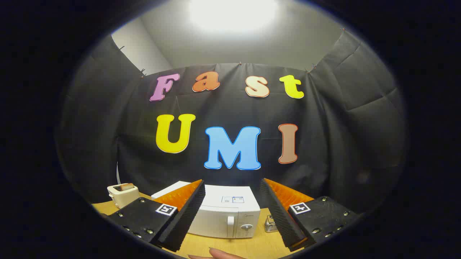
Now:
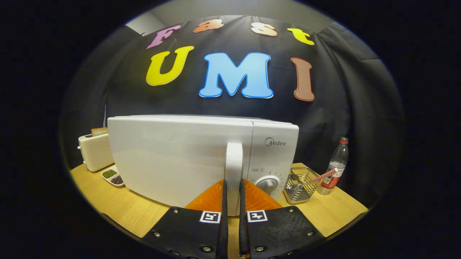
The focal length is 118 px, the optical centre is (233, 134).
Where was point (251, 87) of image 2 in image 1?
[244, 162]
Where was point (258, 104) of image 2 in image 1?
[249, 173]
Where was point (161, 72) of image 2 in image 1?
[170, 139]
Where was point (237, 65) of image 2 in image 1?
[232, 142]
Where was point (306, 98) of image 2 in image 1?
[289, 160]
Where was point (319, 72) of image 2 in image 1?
[304, 129]
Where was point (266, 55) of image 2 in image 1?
[257, 128]
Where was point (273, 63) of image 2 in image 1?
[263, 135]
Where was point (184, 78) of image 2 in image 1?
[190, 148]
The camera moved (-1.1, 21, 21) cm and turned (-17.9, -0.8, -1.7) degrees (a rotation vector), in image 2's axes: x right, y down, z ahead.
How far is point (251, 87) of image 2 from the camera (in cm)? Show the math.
In image 1: (244, 162)
Lens distortion: too large to triangulate
Estimated depth ≈ 50.1 cm
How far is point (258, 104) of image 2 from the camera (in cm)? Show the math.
In image 1: (249, 173)
Lens distortion: too large to triangulate
Estimated depth ≈ 51.6 cm
